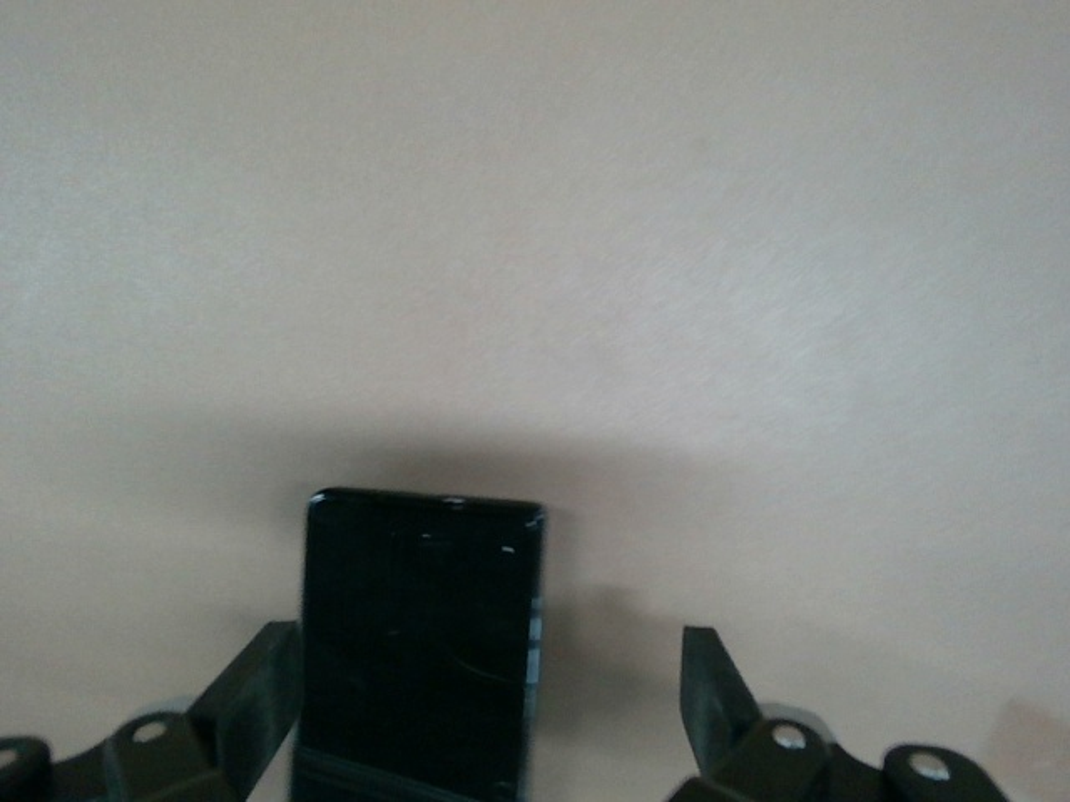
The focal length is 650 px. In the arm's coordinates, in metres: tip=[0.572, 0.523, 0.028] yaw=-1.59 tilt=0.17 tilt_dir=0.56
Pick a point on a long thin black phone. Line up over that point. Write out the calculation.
Long thin black phone: pixel (418, 644)
Spot straight below the gripper: (502, 625)
Error right in the picture ≈ -0.024 m
Error up in the picture ≈ -0.005 m
Picture right, in the arm's axes = (cos(yaw), sin(yaw)) = (cos(-1.59), sin(-1.59)) = (-0.019, -1.000)
Picture up, in the arm's axes = (-sin(yaw), cos(yaw)) = (1.000, -0.019)
Move = error right × picture right + error up × picture up = -0.024 × (-0.019, -1.000) + (-0.005) × (1.000, -0.019) = (-0.005, 0.024) m
New position = tip + move = (0.572, 0.523) + (-0.005, 0.024) = (0.567, 0.547) m
Length of the move = √((-0.005)² + 0.024²) = 0.025 m
Lined up before the move (within 0.02 m)? 0.025 ≥ 0.02, so no
